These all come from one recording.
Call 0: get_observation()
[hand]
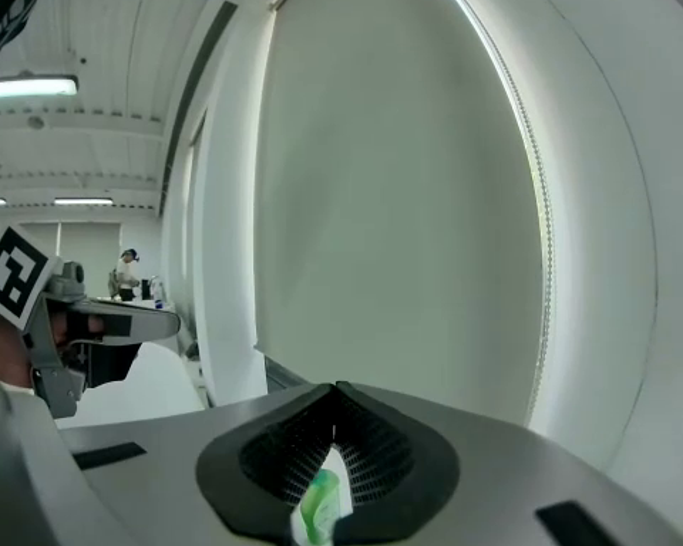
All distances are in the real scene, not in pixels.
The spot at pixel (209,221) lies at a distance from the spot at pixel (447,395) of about 831 mm.
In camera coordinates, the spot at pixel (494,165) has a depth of 241 mm.
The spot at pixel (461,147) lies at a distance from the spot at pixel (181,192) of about 2973 mm.
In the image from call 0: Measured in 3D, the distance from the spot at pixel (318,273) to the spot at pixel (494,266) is 357 mm.
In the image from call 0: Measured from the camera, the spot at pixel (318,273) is 499 mm away.
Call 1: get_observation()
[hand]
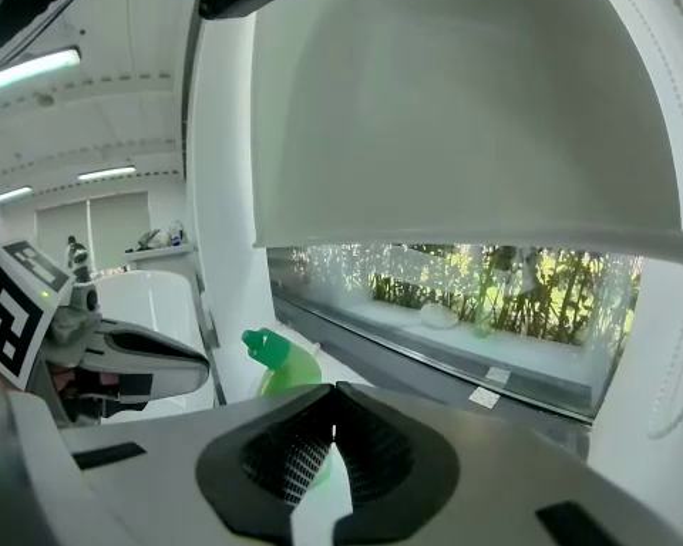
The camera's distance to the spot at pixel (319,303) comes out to 871 mm.
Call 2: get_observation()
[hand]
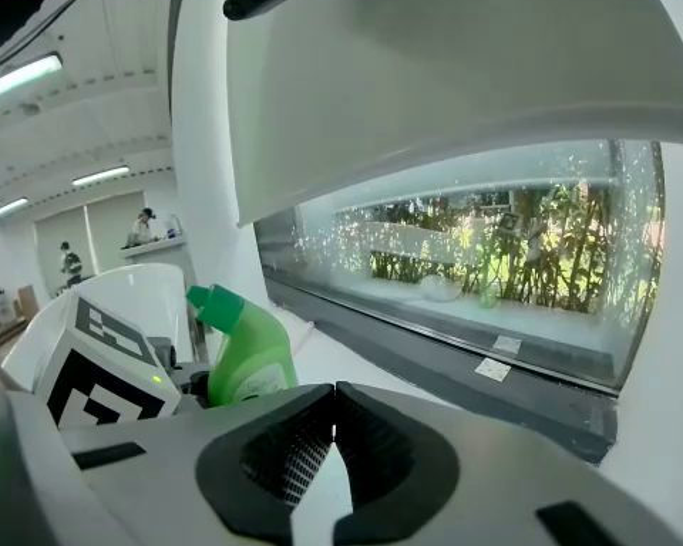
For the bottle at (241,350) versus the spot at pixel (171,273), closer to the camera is the bottle at (241,350).
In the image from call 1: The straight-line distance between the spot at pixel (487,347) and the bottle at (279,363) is 461 mm.
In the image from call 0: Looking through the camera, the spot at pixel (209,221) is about 676 mm away.
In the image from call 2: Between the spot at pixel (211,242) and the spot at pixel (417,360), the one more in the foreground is the spot at pixel (417,360).
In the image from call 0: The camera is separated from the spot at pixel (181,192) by 2167 mm.
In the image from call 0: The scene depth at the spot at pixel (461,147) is 269 mm.
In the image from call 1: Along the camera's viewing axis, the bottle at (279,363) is 190 mm out.
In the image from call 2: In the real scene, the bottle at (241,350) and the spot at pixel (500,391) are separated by 304 mm, point to point.
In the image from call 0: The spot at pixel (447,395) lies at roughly 286 mm from the camera.
